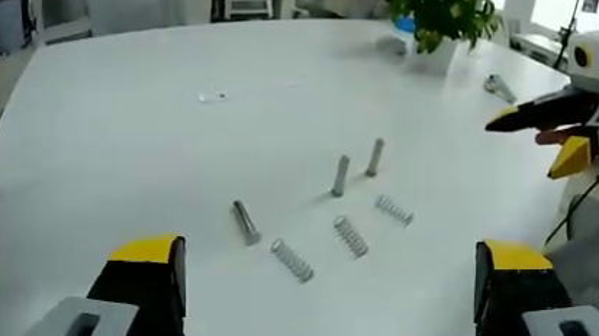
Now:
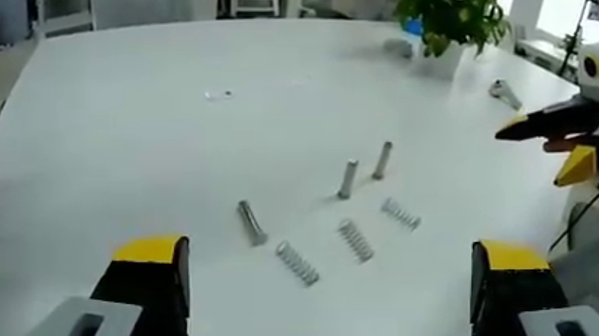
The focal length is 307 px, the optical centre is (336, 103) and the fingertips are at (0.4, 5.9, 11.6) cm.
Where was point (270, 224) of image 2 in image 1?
[264, 223]
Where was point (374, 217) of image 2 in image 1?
[368, 214]
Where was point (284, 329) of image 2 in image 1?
[280, 326]
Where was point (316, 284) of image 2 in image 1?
[311, 281]
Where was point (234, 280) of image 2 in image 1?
[230, 278]
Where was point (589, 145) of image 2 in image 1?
[583, 136]
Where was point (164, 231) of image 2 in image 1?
[160, 231]
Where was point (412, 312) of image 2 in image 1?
[408, 307]
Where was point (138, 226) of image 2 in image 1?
[134, 229]
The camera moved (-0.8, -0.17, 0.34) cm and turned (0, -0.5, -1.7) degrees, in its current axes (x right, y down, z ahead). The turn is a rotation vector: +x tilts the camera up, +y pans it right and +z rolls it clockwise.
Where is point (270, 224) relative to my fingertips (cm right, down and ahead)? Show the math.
In image 1: (264, 223)
Lens distortion: small
With the camera's turn undone = (264, 223) rotated by (0, 0.5, 1.7) degrees = (263, 221)
Shift in x = 263 - 270 = -7 px, too small to triangulate
Estimated depth: about 31.4 cm
Right of the camera: about -7.2 cm
Down from the camera: about 13.4 cm
From the fingertips = (right, down, depth) - fingertips = (-7.2, 13.4, 31.4) - (0.4, 5.9, 11.6) = (-7.6, 7.5, 19.8) cm
Would the fingertips close on that exact spot? no
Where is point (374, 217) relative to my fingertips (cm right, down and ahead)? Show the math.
In image 1: (368, 214)
Lens distortion: small
With the camera's turn undone = (368, 214) rotated by (0, 0.5, 1.7) degrees = (367, 215)
Shift in x = 367 - 374 = -7 px, too small to triangulate
Estimated depth: about 35.4 cm
Right of the camera: about 4.7 cm
Down from the camera: about 14.0 cm
From the fingertips = (right, down, depth) - fingertips = (4.7, 14.0, 35.4) - (0.4, 5.9, 11.6) = (4.3, 8.1, 23.8) cm
Would the fingertips close on that exact spot? no
